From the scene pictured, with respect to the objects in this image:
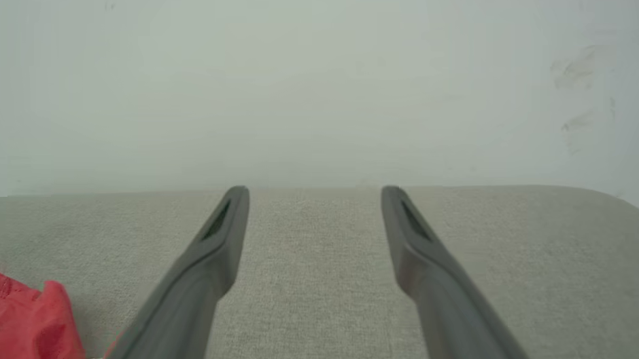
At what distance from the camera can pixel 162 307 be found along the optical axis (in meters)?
0.067

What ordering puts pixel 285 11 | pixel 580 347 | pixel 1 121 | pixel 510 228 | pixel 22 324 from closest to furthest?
pixel 580 347
pixel 22 324
pixel 510 228
pixel 285 11
pixel 1 121

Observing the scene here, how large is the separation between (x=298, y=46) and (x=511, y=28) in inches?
12.86

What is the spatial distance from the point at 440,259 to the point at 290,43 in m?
0.514

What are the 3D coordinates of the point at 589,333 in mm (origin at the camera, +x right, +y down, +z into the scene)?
(197, 113, 238)

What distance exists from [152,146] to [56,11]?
27.2cm

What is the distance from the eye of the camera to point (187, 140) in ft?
2.025

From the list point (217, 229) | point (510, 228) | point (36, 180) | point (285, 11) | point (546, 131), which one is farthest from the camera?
point (36, 180)

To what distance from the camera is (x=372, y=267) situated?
0.993 feet

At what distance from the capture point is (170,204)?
0.435 meters

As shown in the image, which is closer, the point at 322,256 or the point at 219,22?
the point at 322,256

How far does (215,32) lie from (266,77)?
106 mm

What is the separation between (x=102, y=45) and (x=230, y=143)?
0.894ft

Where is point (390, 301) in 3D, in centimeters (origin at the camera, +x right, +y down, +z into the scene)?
(5.7, 9.8, 26.7)

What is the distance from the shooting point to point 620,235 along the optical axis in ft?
1.109

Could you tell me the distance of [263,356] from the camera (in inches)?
9.07

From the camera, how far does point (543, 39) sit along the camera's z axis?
0.504 m

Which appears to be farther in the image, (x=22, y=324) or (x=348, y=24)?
(x=348, y=24)

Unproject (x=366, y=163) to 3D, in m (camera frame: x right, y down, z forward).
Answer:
(0.086, -0.030, 0.614)

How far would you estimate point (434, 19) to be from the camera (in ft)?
1.647

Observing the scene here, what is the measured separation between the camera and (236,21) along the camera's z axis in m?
0.519

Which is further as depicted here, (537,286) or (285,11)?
(285,11)

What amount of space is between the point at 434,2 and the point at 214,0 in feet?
1.100
